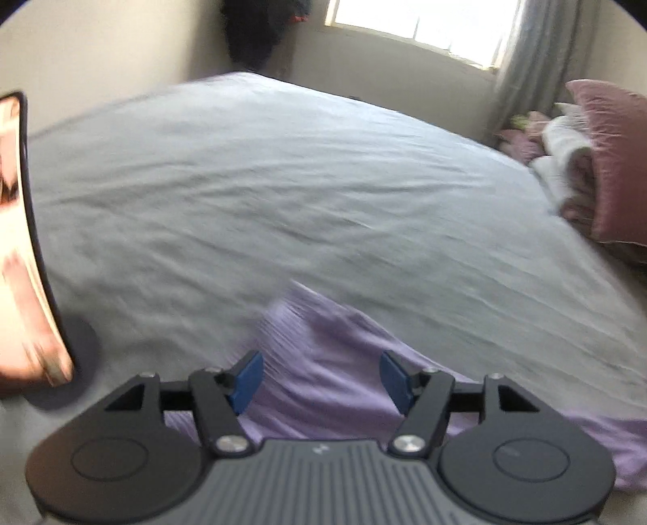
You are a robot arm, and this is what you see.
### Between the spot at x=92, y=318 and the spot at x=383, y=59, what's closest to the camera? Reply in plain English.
Between the spot at x=383, y=59 and the spot at x=92, y=318, the nearer to the camera turns out to be the spot at x=92, y=318.

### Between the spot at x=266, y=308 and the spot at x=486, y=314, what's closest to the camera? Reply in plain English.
Between the spot at x=486, y=314 and the spot at x=266, y=308, the nearer to the camera turns out to be the spot at x=266, y=308.

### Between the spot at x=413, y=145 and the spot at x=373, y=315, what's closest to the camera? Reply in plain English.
Between the spot at x=373, y=315 and the spot at x=413, y=145, the nearer to the camera turns out to be the spot at x=373, y=315.

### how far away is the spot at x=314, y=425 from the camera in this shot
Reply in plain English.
The camera sees the spot at x=314, y=425 at a depth of 6.8 inches.

